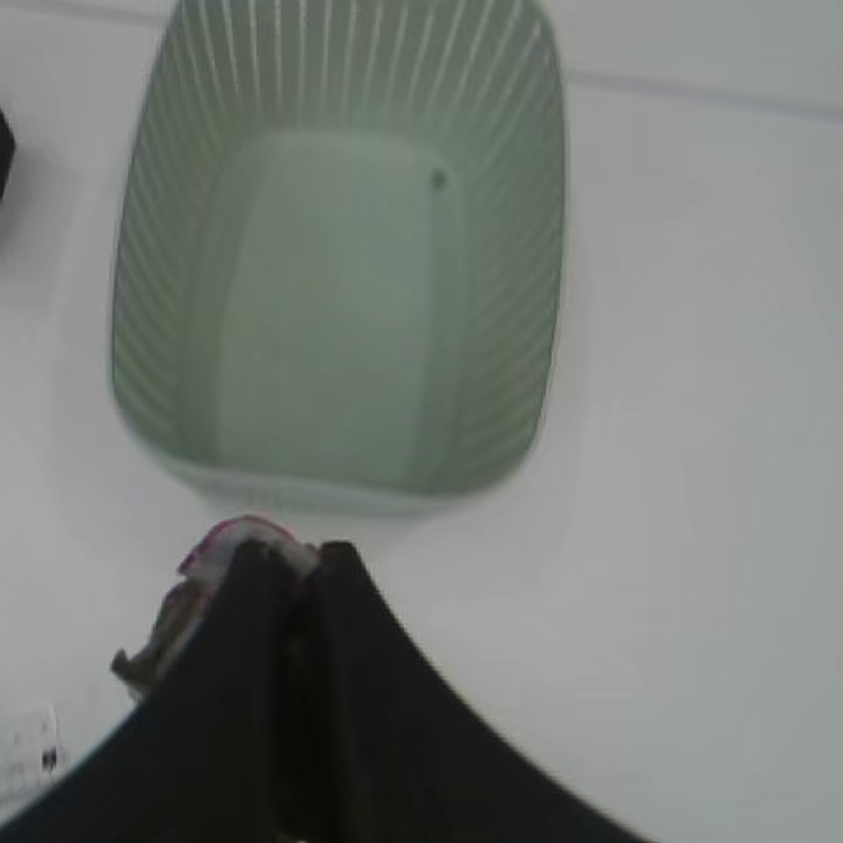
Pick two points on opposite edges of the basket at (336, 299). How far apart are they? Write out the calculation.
Physical size: about 15.7 cm
Edge pixels: (120, 241), (561, 258)
Size in pixels = sqrt((561 - 120)^2 + (258 - 241)^2) = 441 px
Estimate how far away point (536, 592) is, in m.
0.358
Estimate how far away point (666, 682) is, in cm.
34.8
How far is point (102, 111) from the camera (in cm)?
42.5
